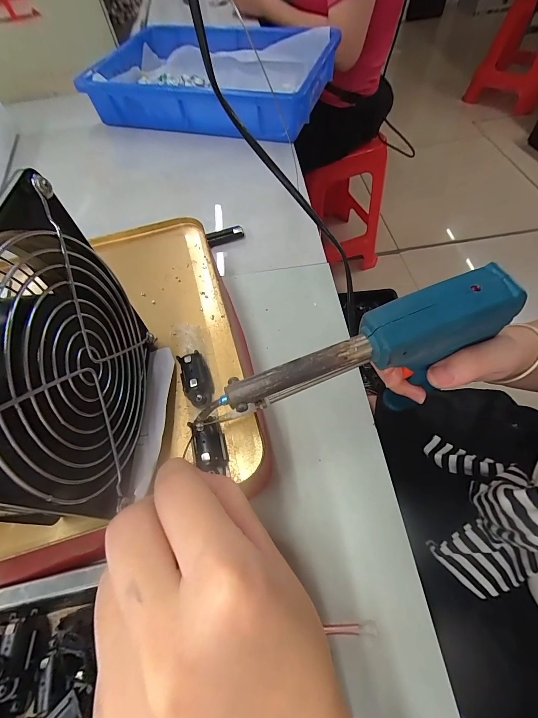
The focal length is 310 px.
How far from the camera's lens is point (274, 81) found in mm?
586

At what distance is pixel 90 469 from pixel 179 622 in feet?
0.28

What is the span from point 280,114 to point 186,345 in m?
0.39

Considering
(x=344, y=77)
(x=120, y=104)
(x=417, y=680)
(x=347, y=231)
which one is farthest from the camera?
(x=347, y=231)

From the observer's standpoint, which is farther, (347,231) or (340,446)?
(347,231)

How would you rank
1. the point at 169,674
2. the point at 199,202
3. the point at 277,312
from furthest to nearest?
the point at 199,202
the point at 277,312
the point at 169,674

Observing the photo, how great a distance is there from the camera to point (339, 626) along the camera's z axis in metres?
0.18

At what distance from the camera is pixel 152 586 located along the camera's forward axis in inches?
3.50

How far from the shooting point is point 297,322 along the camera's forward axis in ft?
0.98

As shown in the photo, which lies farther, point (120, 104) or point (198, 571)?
point (120, 104)

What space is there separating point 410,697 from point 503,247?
177.8 centimetres

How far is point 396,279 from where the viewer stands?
143.3 centimetres

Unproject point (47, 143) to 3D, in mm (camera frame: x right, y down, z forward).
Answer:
(-386, -375, 538)

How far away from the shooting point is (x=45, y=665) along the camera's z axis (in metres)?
0.18

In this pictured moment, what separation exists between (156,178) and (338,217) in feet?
4.01

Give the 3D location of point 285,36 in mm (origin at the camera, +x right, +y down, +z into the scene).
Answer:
(27, -547, 523)

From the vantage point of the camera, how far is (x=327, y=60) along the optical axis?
47.2 cm

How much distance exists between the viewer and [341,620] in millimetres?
182

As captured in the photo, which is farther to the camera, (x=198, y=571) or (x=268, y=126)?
(x=268, y=126)

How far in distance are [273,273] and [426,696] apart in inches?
12.98

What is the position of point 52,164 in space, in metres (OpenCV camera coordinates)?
(-0.377, -0.338, 0.537)

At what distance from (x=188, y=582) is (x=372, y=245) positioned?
1387 millimetres

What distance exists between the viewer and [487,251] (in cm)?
145.3
